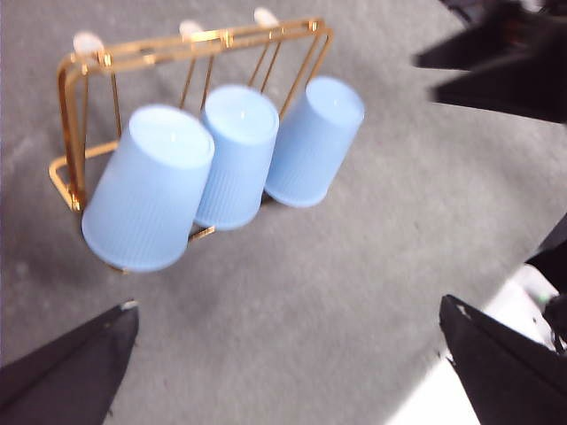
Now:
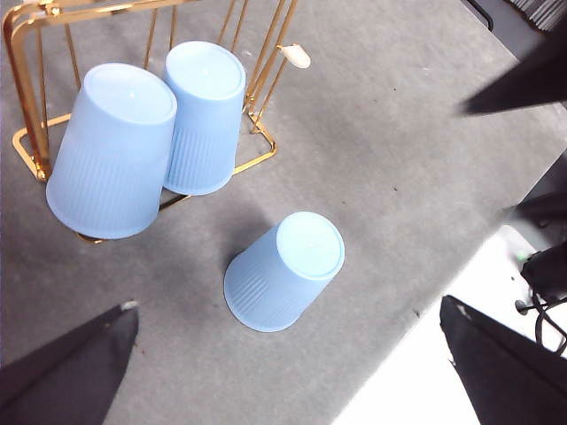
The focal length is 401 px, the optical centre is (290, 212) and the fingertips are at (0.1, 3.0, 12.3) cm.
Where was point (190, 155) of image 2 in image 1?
[221, 192]
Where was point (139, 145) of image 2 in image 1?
[176, 185]
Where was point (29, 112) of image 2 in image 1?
[72, 148]
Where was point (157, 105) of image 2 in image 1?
[195, 148]
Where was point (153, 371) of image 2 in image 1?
[174, 402]
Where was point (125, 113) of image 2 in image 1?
[165, 155]
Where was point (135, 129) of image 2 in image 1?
[173, 170]
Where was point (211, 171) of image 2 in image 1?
[240, 207]
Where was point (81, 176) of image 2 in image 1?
[118, 211]
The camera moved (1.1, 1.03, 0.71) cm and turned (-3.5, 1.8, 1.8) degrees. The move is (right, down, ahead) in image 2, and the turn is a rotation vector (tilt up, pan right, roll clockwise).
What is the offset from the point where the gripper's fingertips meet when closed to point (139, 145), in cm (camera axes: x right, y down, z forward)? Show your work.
Match in image 1: (176, 185)
Lens distortion: small
With the camera's turn undone = (176, 185) rotated by (3.5, -1.8, -1.8) degrees = (160, 164)
Disparity in x = 160 − 139 = 21 px
Pixels from centre = 160 − 290 = -130 px
Depth = (focal length × move right − pixels from centre × move ahead) ÷ disparity = (401 × 1.1 − (-130) × 0.71) ÷ 21 = (441.1 − (-92.3)) ÷ 21 = 533.4 ÷ 21 = 25.4 cm
Right of the camera = (x − centre x) × depth ÷ focal length = (139 − 290) × 25.4 ÷ 401 = -9.6 cm
Down from the camera = (y − centre y) × depth ÷ focal length = (145 − 212) × 25.4 ÷ 401 = -4.2 cm
Offset = (right, down, depth) − fingertips = (-9.6, -4.2, 25.4) − (0.1, 3.0, 12.3) = (-9.7, -7.2, 13.1) cm
Between the fingers? no
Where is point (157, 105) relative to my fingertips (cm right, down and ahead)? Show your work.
Match in image 1: (195, 148)
Lens distortion: small
With the camera's turn undone = (195, 148) rotated by (3.5, -1.8, -1.8) degrees = (178, 125)
Disparity in x = 178 − 157 = 21 px
Pixels from centre = 178 − 290 = -112 px
Depth = (focal length × move right − pixels from centre × move ahead) ÷ disparity = (401 × 1.1 − (-112) × 0.71) ÷ 21 = (441.1 − (-79.52)) ÷ 21 = 520.62 ÷ 21 = 24.8 cm
Right of the camera = (x − centre x) × depth ÷ focal length = (157 − 290) × 24.8 ÷ 401 = -8.2 cm
Down from the camera = (y − centre y) × depth ÷ focal length = (105 − 212) × 24.8 ÷ 401 = -6.6 cm
Offset = (right, down, depth) − fingertips = (-8.2, -6.6, 24.8) − (0.1, 3.0, 12.3) = (-8.3, -9.6, 12.5) cm
Between the fingers? no
